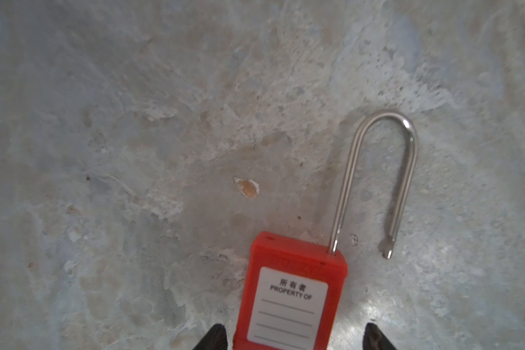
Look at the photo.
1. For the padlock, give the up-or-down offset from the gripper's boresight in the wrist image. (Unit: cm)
Up: 2.6 cm
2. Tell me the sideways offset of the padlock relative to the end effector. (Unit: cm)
Right: 0.4 cm
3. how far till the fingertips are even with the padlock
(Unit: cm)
Approximately 0.8 cm
